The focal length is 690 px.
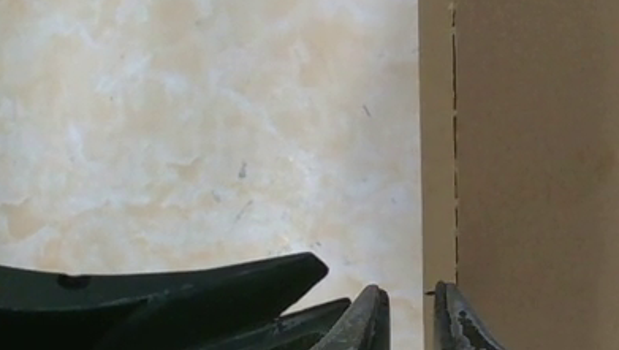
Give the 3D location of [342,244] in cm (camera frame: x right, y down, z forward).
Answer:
(2.1, 4.2, 41.0)

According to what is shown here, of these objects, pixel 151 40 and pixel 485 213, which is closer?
pixel 485 213

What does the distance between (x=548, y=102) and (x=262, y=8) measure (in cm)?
30.0

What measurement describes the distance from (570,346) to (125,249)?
0.37 m

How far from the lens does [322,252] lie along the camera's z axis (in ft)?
1.37

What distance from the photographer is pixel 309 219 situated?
1.380 ft

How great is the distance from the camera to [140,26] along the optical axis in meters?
0.48

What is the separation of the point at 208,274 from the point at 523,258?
10.9 centimetres

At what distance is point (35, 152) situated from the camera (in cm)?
52.1

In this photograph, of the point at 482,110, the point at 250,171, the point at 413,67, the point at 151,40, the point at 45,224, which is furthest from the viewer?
the point at 45,224

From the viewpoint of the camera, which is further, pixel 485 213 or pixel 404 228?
pixel 404 228

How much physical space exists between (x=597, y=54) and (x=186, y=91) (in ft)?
1.09

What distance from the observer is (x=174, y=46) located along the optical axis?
1.521 feet

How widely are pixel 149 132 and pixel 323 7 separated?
0.479ft

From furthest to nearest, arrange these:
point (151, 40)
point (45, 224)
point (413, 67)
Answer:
point (45, 224) → point (151, 40) → point (413, 67)

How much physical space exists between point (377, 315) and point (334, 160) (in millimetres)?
292

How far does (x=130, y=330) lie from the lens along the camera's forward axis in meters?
0.22

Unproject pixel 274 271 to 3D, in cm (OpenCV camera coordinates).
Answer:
(-1.1, 3.3, 23.7)

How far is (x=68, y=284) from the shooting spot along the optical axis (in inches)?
8.43

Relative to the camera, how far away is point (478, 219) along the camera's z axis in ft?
0.51

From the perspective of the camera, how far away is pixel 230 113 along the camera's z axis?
445 millimetres

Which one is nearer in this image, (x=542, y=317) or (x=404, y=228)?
(x=542, y=317)

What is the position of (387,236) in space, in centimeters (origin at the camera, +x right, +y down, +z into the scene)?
(4.6, 3.6, 39.7)
